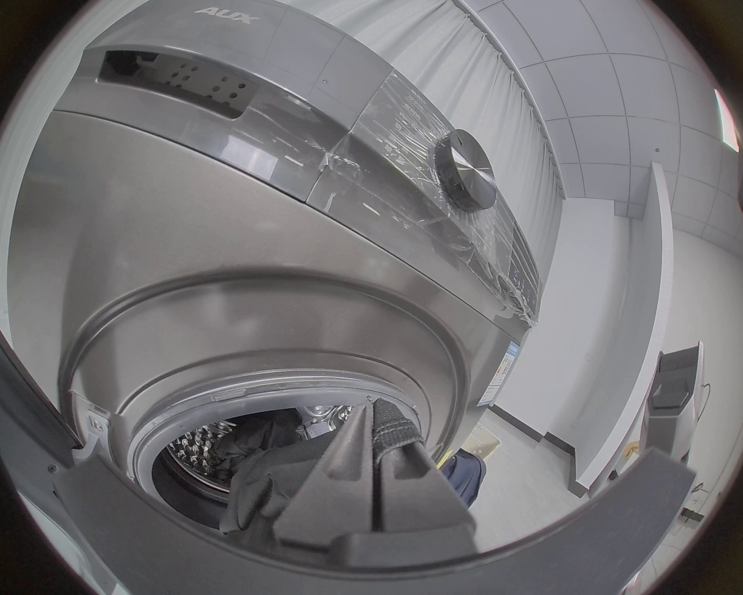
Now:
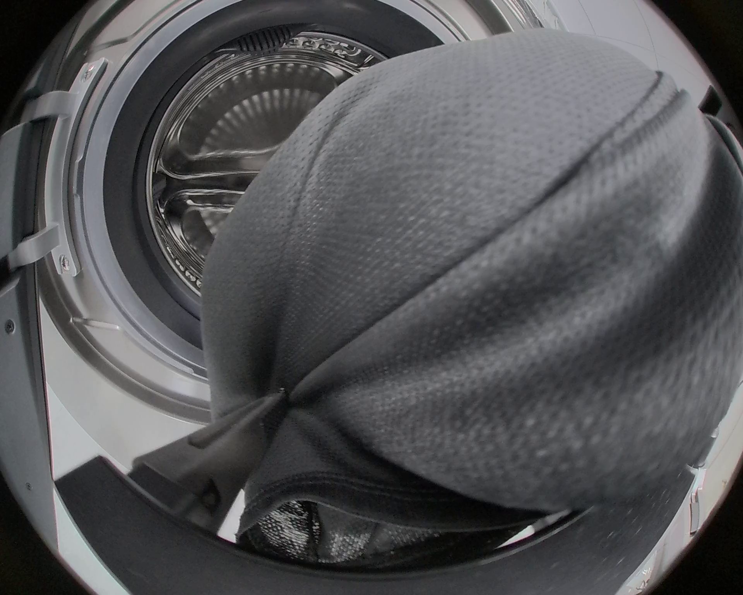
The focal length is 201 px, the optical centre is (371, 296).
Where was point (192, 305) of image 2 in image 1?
[203, 494]
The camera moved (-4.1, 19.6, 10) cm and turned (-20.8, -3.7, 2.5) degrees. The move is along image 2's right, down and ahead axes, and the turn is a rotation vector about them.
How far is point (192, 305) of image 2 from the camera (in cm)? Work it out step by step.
Same point in image 1: (203, 494)
Lens distortion: too large to triangulate
Depth by eye ~ 14.7 cm
